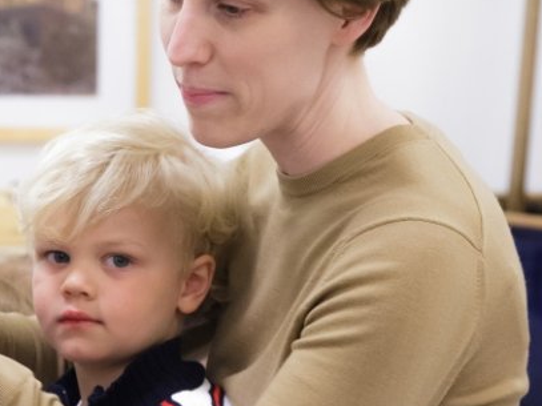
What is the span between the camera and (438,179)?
1413 millimetres

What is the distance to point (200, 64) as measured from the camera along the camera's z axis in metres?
1.42

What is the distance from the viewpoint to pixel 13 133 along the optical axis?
381 cm

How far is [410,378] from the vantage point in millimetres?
1308

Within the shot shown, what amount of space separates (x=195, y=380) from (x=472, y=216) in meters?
0.37

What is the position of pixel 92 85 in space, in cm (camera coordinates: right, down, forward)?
(-44, -29, 384)

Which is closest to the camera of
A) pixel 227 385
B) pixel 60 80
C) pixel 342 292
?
pixel 342 292

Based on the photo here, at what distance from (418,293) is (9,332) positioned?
2.01 feet

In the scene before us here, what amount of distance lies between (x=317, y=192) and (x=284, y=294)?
10 centimetres

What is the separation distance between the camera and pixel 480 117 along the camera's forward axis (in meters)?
3.92

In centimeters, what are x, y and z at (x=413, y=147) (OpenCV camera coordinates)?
(13, -5, 146)

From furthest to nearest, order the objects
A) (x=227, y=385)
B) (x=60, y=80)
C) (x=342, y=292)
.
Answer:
(x=60, y=80)
(x=227, y=385)
(x=342, y=292)

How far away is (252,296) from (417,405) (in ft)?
1.03

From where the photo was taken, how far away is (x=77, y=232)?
157 centimetres

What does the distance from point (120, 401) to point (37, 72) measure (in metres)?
2.34

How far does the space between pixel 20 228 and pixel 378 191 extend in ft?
1.47

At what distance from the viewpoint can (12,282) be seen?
7.93 ft

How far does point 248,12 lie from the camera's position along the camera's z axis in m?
1.40

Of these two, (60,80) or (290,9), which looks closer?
(290,9)

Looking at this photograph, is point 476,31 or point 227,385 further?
point 476,31

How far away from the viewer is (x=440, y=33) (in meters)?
3.88

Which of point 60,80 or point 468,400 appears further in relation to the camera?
point 60,80

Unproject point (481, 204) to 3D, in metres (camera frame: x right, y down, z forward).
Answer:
(0.19, 0.00, 1.40)
